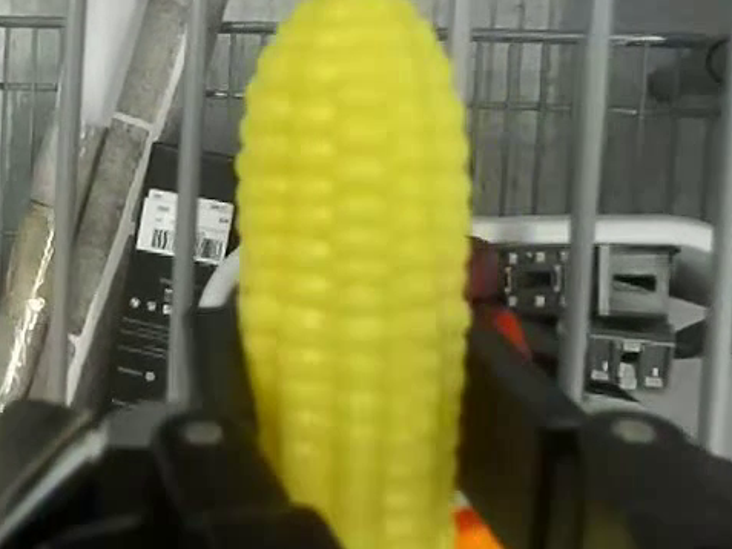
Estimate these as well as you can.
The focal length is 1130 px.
- What depth does the camera see point (651, 160) at?
- Approximately 86.3 centimeters
- Verify: point (154, 143) has smaller depth from the camera than point (494, 175). Write 1 for yes and 0 for no.
- 1
- Is point (671, 394) nearer than 100 centimeters to the camera or not? Write 1 for yes and 0 for no.
- 1
- what is distance of point (2, 160) to the camera
- Approximately 77.4 centimeters
- Work out whether point (654, 256) or point (40, 34) is the more distant one.
- Point (40, 34)
